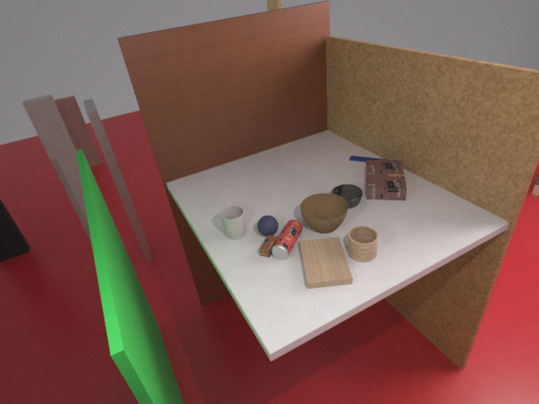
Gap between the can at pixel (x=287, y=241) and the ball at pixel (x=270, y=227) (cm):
2.0
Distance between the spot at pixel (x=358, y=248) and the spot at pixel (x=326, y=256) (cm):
9.0
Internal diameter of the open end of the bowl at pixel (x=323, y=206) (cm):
14.5
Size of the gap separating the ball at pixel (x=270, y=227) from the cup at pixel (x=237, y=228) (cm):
4.0
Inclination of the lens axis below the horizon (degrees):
34
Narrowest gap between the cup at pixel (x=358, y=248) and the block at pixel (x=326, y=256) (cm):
1.4
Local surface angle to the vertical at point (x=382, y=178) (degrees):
90
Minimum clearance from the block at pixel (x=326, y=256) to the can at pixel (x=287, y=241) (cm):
0.9
